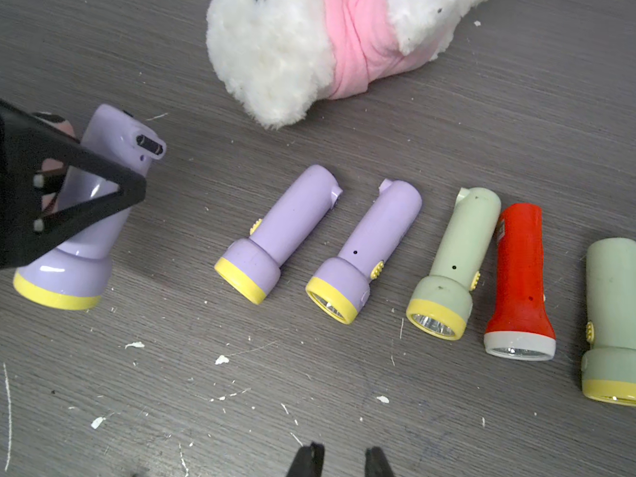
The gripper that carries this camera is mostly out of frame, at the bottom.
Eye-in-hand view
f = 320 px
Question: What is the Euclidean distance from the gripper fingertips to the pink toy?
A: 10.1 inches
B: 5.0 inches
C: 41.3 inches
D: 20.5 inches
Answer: A

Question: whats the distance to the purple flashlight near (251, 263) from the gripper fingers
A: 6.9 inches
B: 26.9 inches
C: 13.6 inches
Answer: A

